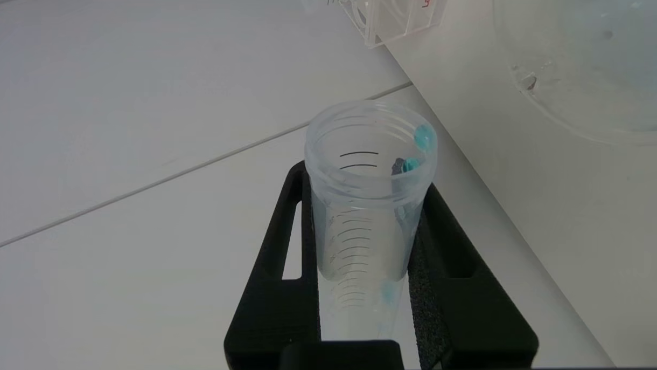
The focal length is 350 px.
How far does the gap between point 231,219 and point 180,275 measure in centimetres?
6.9

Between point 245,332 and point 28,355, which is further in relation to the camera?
point 28,355

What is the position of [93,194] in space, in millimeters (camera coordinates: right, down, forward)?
(-242, 10, 356)

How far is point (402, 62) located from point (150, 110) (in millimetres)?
298

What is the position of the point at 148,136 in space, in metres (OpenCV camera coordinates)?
(-0.200, -0.054, 0.384)

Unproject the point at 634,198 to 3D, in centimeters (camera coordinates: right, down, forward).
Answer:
(20.2, 0.9, 22.6)

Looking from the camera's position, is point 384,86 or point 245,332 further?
point 384,86

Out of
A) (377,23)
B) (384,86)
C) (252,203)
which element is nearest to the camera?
(377,23)

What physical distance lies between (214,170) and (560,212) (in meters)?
0.33

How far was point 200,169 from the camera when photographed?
37.0 cm

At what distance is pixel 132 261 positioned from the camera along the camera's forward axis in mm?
330

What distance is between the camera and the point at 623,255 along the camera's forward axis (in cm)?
25.1

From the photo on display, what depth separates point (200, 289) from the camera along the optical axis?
322 millimetres

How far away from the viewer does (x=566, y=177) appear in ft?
0.89

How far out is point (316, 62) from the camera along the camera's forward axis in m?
0.43

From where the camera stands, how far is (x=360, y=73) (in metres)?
0.43

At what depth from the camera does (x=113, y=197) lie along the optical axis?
13.98 inches

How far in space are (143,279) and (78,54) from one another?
0.31 m

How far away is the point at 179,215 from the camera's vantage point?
350 millimetres

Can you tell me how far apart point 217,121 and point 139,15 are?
213 millimetres

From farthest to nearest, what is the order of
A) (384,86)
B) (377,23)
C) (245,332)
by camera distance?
(384,86) → (377,23) → (245,332)

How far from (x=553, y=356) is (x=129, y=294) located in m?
0.38

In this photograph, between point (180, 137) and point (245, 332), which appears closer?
point (245, 332)
